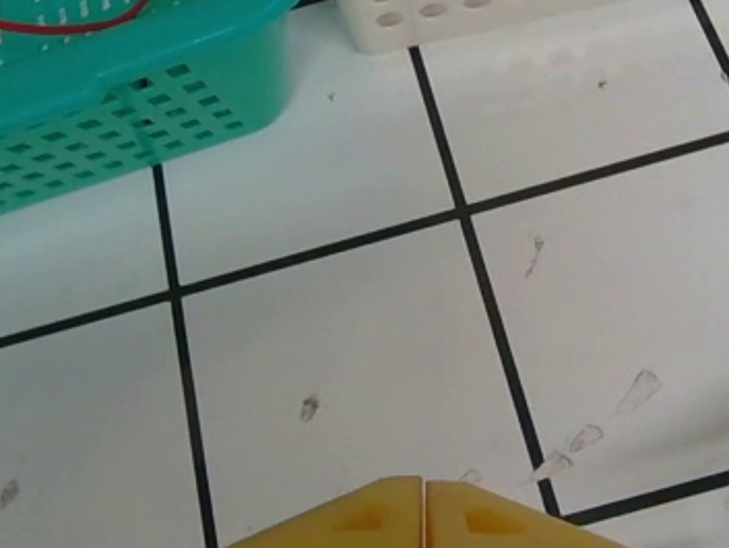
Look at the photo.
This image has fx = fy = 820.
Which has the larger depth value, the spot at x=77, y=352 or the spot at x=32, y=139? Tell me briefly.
The spot at x=77, y=352 is further.
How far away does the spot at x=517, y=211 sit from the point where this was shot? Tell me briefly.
Around 10.4 inches.
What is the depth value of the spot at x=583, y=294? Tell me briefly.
The spot at x=583, y=294 sits about 9.9 inches away.
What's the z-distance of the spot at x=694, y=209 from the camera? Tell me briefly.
Its depth is about 10.0 inches.
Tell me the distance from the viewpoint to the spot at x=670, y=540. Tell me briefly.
8.9 inches or so.
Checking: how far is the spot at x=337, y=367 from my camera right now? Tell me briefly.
Maybe 10.2 inches.
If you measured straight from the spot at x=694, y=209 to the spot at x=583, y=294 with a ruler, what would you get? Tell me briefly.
~1.8 inches
